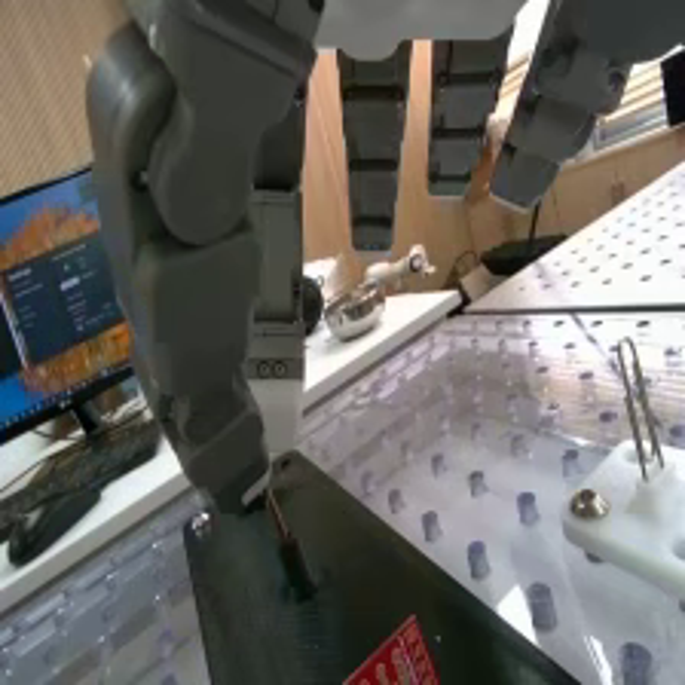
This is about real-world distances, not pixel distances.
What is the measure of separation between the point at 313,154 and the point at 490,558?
2.795 m

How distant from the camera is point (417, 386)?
271 millimetres

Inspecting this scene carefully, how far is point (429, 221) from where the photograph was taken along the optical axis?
320.6 centimetres

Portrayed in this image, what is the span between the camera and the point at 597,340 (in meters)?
0.219

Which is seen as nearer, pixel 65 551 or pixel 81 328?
pixel 65 551

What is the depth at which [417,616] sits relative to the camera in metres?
0.113

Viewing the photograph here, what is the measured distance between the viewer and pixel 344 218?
2837 mm

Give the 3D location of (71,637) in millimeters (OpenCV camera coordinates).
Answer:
(-130, 106, 196)

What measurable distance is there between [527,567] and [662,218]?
0.350 metres

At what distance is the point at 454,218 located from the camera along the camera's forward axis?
3.319m

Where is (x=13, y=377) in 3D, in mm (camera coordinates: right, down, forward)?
(-624, 52, 778)

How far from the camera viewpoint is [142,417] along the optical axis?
0.866m

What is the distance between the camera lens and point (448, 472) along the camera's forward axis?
0.178m

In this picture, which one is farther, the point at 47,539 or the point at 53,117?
the point at 53,117

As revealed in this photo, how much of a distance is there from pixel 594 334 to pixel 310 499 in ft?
0.540

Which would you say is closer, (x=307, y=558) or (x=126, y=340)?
(x=307, y=558)

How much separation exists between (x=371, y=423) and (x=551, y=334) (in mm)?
115
